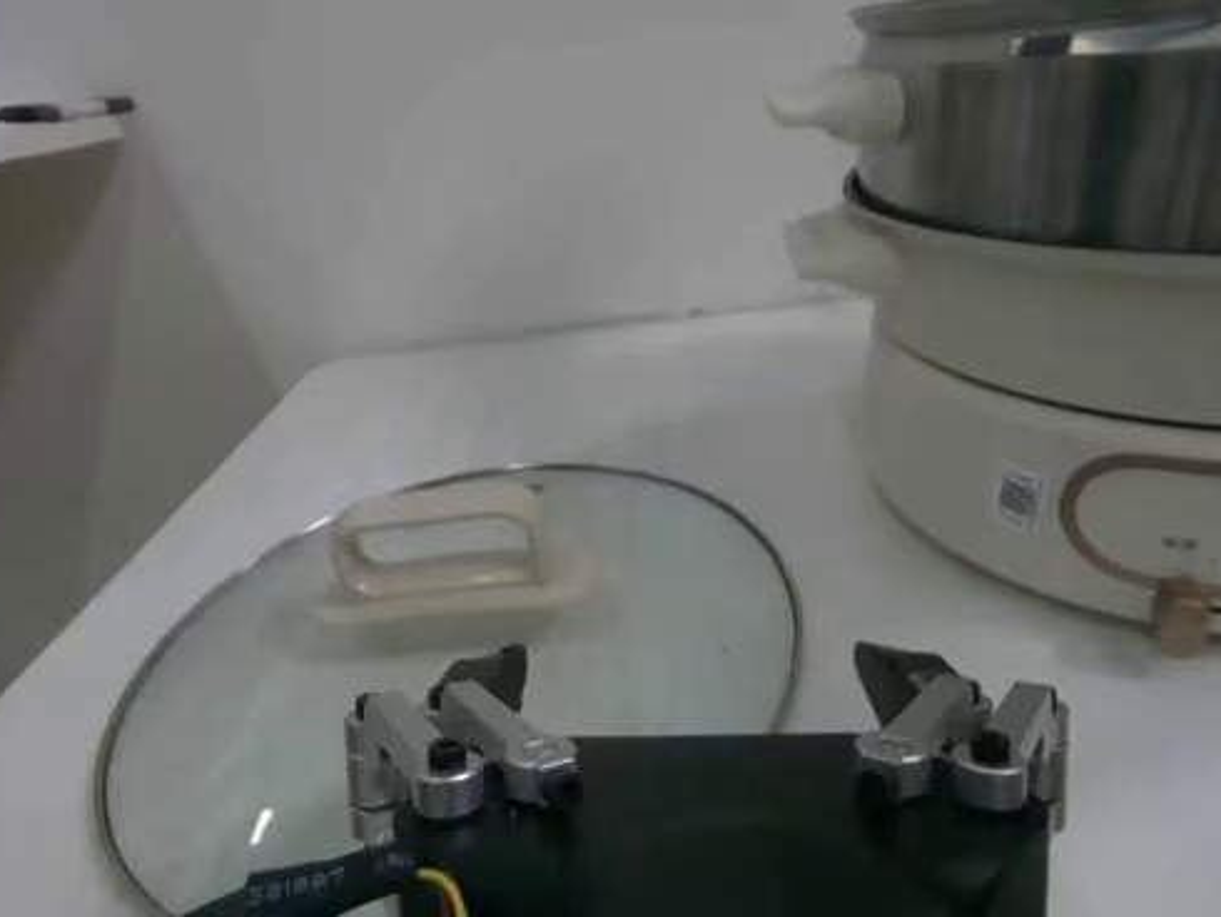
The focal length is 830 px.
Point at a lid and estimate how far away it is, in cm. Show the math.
Location: (270, 666)
Endpoints: (99, 761), (774, 550)
Apparent size = sqrt((774 - 99)**2 + (761 - 550)**2) = 707 px
Real size ~ 29.1 cm
Depth = focal length * real size / apparent size = 830 * 29.1 / 707 = 34.2 cm
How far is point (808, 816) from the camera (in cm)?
14.6
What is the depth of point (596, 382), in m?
0.60
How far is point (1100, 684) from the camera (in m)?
0.29
